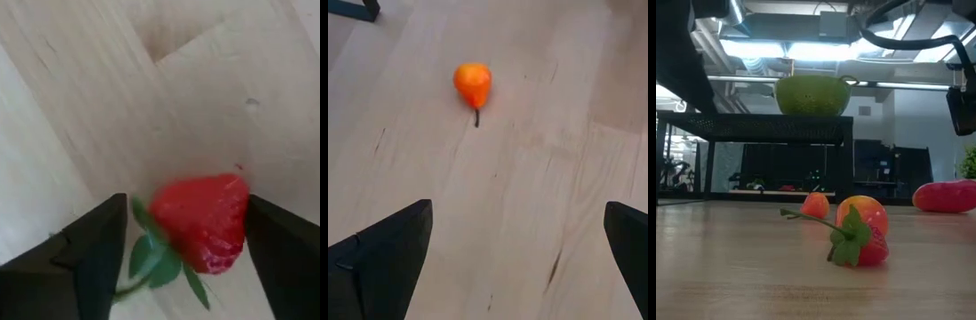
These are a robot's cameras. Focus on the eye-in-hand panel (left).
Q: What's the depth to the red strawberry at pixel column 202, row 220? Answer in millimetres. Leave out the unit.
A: 95
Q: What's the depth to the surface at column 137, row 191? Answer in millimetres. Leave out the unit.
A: 115
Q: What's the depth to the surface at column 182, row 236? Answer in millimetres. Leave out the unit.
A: 97
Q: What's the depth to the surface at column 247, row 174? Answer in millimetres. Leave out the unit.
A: 107
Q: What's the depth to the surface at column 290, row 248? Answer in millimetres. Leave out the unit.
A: 75
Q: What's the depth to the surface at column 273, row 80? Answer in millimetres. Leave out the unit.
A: 99
